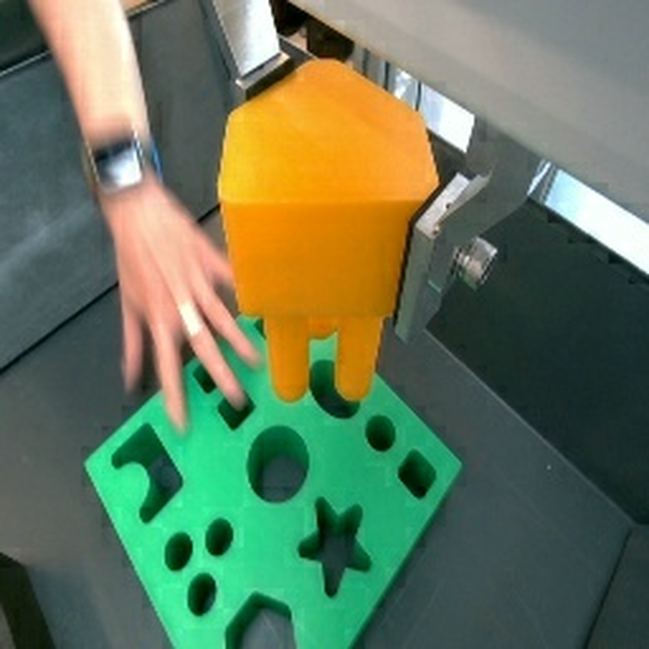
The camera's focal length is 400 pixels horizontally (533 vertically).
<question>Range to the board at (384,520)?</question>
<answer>It's roughly 31.1 cm from the lens.</answer>
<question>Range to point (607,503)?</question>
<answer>It's roughly 36.6 cm from the lens.</answer>
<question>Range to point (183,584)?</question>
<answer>It's roughly 29.0 cm from the lens.</answer>
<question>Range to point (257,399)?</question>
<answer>It's roughly 36.0 cm from the lens.</answer>
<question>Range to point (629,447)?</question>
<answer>It's roughly 33.7 cm from the lens.</answer>
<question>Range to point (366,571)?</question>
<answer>It's roughly 31.7 cm from the lens.</answer>
